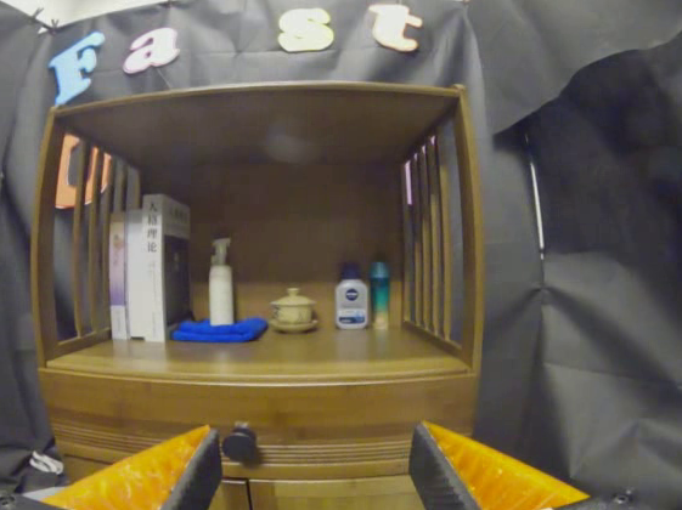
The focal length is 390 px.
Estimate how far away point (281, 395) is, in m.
0.41
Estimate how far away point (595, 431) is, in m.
0.68
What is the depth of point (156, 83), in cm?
98.2
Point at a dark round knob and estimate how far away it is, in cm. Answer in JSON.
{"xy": [240, 446], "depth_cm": 38.2}
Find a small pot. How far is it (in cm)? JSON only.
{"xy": [293, 306], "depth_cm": 68.4}
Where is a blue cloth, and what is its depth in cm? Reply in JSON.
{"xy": [196, 330], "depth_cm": 61.8}
